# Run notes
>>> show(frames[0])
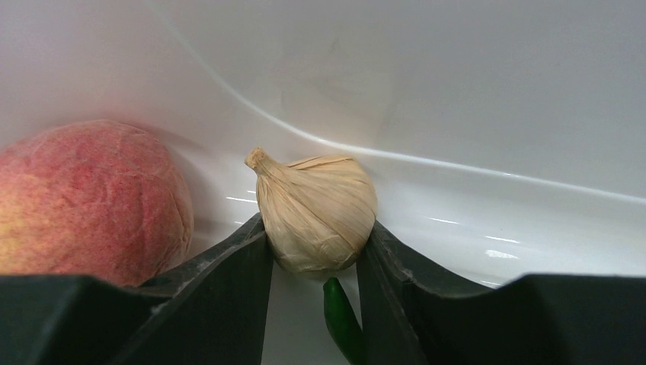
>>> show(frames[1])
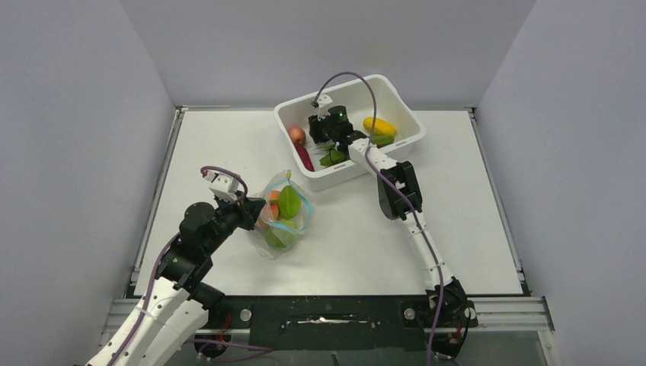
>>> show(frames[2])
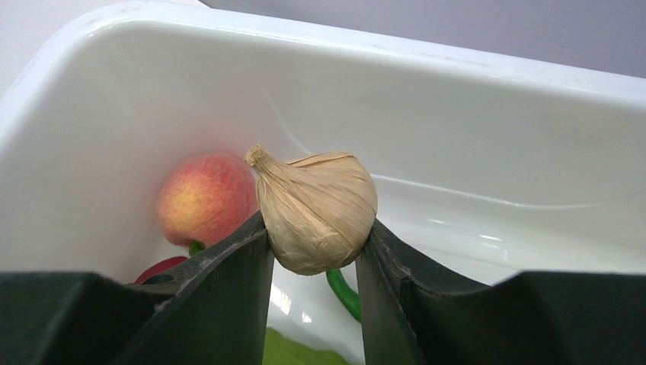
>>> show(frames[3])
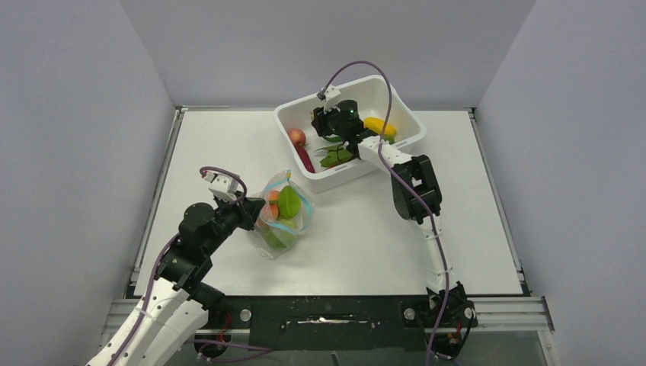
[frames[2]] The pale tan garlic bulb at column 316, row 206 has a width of 4.1 cm.
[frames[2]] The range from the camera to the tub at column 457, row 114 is 17.5 cm.
